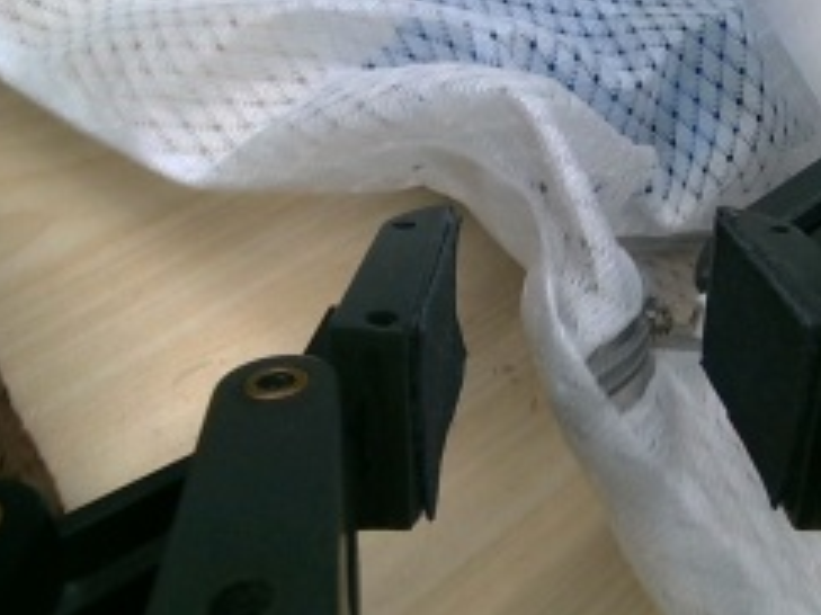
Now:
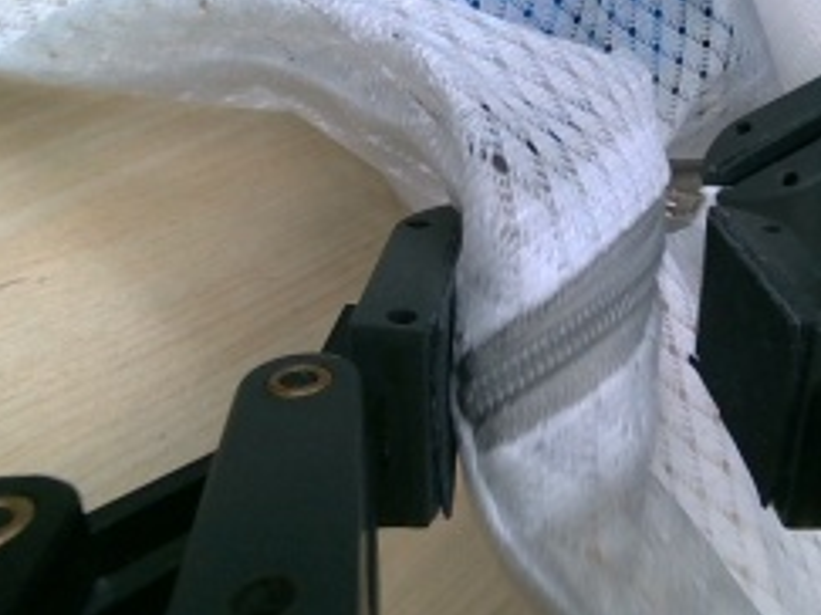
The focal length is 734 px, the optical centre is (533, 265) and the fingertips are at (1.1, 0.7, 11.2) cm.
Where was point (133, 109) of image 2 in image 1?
[308, 209]
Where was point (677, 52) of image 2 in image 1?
[711, 135]
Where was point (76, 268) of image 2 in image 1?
[245, 351]
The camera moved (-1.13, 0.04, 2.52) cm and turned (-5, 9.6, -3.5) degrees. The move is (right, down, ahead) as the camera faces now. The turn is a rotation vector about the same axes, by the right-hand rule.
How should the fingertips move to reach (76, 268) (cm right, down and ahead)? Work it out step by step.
Same point in image 1: (245, 351)
Lens distortion: small, but the point shifts too little to triangulate reliably
Depth by eye ~ 13.4 cm
Right of the camera = (x - centre x) * depth / focal length = (76 - 533) * 13.4 / 734 = -8.3 cm
Down from the camera = (y - centre y) * depth / focal length = (268 - 265) * 13.4 / 734 = 0.1 cm
Offset = (right, down, depth) - fingertips = (-8.3, 0.1, 13.4) - (1.1, 0.7, 11.2) = (-9.4, -0.6, 2.2) cm
Would the fingertips close on that exact spot? no
